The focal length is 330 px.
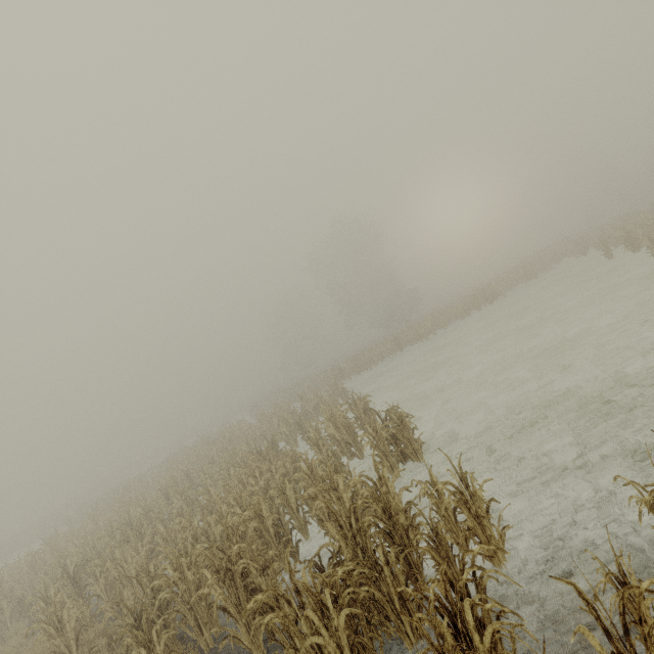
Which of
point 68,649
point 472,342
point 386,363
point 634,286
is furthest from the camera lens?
point 386,363

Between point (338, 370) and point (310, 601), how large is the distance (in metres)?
27.4

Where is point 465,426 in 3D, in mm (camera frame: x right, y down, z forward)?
(4284, 3083, 10117)

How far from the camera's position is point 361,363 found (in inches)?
1212

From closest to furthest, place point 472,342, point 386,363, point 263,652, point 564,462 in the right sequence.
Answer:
point 263,652, point 564,462, point 472,342, point 386,363

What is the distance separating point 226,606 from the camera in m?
5.48

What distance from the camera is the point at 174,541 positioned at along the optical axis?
10094 mm

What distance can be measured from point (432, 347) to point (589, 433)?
18504mm

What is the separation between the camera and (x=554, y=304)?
19.2 m

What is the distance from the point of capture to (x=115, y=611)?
23.8 ft

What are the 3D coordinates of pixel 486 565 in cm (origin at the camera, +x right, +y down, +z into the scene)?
(248, 370, 507)

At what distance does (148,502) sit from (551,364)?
18419 mm

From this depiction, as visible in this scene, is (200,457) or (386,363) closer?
(200,457)

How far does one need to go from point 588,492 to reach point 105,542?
1579 cm

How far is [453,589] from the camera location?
3275 millimetres

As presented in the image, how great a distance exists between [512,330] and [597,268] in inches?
409

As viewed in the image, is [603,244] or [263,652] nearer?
[263,652]

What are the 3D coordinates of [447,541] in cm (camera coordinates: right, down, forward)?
(170, 303, 463)

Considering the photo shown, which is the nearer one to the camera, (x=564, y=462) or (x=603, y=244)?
(x=564, y=462)

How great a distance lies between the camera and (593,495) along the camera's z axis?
5387 mm

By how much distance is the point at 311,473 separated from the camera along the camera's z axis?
852 cm

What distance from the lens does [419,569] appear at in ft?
16.6
